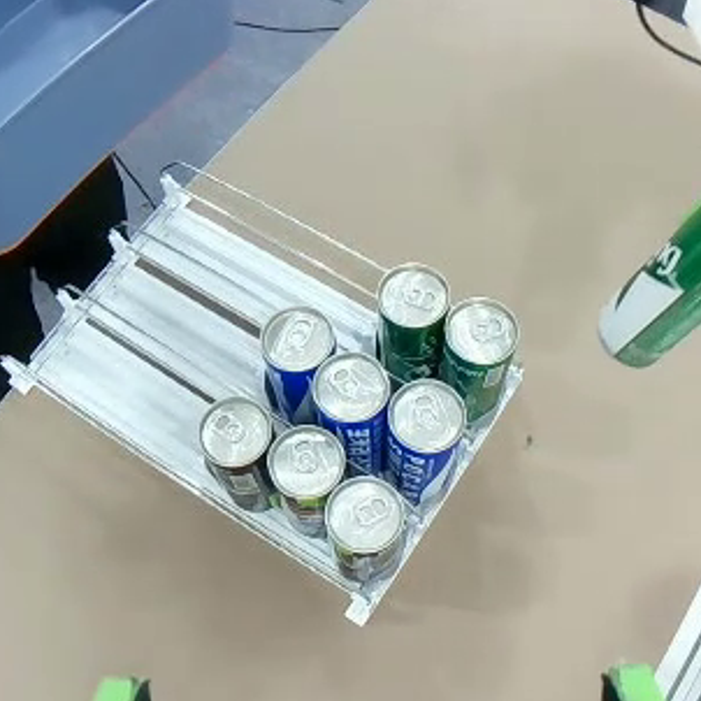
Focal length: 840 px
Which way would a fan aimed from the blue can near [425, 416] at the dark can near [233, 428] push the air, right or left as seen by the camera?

Left.

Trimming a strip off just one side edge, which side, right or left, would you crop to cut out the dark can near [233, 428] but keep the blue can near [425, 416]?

Left.

